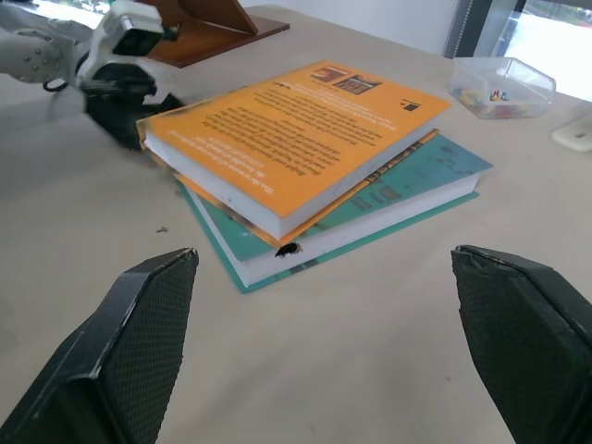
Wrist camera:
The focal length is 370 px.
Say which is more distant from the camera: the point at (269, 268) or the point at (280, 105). point at (280, 105)
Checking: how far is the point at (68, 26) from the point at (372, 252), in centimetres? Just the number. 37.2
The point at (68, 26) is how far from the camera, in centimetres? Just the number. 36.3
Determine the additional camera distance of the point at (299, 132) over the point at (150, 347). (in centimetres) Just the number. 22.8
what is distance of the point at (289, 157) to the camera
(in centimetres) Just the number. 26.7
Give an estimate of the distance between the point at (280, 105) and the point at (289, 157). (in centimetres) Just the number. 9.2
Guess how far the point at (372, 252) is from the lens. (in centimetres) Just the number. 26.5
